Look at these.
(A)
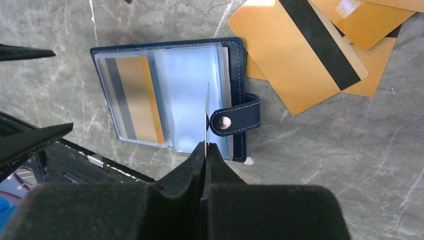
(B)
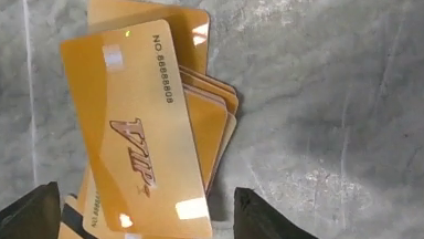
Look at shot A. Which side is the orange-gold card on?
Right.
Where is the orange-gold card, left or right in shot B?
Left.
